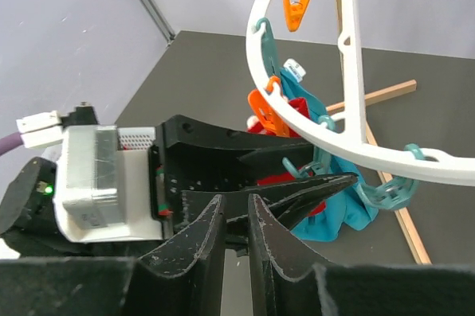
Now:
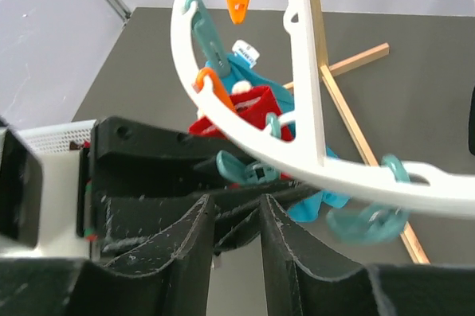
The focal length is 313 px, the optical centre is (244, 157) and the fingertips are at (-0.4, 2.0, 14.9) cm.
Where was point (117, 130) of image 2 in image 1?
[182, 125]
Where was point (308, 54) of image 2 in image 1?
[356, 70]
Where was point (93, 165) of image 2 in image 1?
[164, 153]
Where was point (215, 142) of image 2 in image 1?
[258, 138]
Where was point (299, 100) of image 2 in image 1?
[349, 103]
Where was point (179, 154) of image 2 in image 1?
[230, 147]
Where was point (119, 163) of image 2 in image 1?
[181, 154]
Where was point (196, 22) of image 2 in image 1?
[262, 39]
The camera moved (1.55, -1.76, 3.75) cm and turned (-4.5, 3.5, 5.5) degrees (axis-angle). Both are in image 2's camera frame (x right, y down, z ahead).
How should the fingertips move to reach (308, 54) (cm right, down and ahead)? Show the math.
In image 1: (356, 70)
Lens distortion: too large to triangulate
Depth by eye ≈ 14.2 cm
Right of the camera = (x - centre x) · depth / focal length = (308 - 244) · 14.2 / 313 = 2.9 cm
Down from the camera = (y - centre y) · depth / focal length = (54 - 157) · 14.2 / 313 = -4.7 cm
From the fingertips = (right, down, depth) - fingertips = (2.9, -4.7, 14.2) - (-0.4, 2.0, 14.9) = (3.3, -6.7, -0.7) cm
Between the fingers? no
